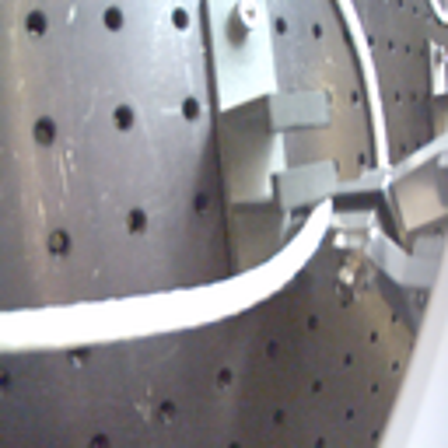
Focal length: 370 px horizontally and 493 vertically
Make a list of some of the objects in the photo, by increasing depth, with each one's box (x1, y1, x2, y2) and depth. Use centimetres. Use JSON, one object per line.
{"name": "gray metal bracket", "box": [206, 0, 329, 273], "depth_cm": 11.1}
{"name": "gray metal bracket", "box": [234, 161, 336, 214], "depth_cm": 11.2}

